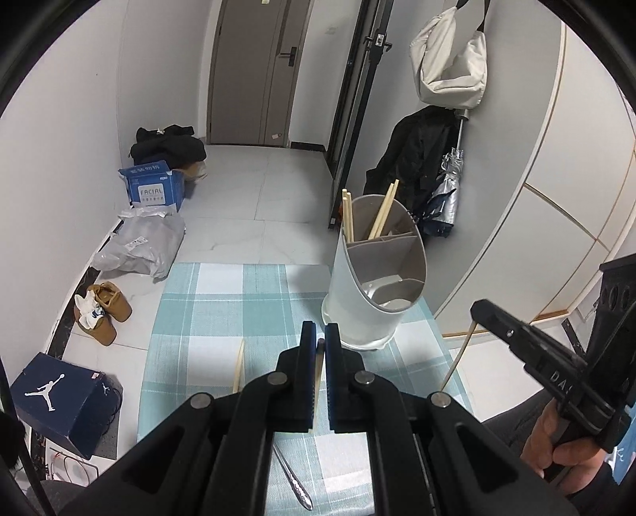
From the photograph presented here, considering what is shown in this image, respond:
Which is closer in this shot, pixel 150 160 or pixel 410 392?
pixel 410 392

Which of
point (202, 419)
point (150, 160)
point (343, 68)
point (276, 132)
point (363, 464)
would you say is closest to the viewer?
point (202, 419)

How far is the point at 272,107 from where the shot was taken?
1.974 meters

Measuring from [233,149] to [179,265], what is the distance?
2.117 meters

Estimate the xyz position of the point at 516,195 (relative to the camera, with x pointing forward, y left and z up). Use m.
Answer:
(0.353, -0.401, 0.152)

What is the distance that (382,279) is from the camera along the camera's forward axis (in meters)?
0.317

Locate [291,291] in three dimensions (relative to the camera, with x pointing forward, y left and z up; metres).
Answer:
(0.378, 0.040, -0.032)

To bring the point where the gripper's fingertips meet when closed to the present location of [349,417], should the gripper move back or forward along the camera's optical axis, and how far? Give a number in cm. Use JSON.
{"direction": "back", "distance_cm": 6.4}

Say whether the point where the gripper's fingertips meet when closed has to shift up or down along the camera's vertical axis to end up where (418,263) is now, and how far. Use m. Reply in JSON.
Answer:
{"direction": "up", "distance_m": 0.044}

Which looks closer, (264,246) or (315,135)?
(264,246)

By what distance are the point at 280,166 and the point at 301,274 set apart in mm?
1701

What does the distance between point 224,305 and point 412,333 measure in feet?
0.948

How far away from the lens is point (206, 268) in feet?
1.232

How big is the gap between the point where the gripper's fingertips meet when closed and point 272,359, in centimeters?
18.9

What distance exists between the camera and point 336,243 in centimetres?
120.4

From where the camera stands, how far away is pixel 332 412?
0.069m

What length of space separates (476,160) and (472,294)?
0.353m

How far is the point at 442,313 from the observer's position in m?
0.619

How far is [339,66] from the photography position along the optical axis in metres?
1.696

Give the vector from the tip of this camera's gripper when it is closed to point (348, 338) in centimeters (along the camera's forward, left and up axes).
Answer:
(17.9, -4.0, -5.3)

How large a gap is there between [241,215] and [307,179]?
2.265 ft

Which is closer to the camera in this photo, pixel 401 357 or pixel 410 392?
pixel 410 392

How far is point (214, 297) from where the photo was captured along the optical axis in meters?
0.340

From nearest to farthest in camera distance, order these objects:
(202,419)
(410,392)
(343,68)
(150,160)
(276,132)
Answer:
1. (202,419)
2. (410,392)
3. (150,160)
4. (343,68)
5. (276,132)

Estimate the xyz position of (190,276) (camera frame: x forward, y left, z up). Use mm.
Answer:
(358, 204, -8)

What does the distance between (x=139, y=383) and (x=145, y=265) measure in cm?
44.7

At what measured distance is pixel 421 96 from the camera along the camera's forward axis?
0.406 metres
